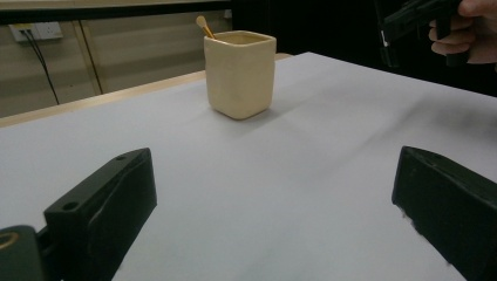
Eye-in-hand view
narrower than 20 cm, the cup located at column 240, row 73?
yes

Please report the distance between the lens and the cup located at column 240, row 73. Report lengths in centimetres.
about 33.4 cm

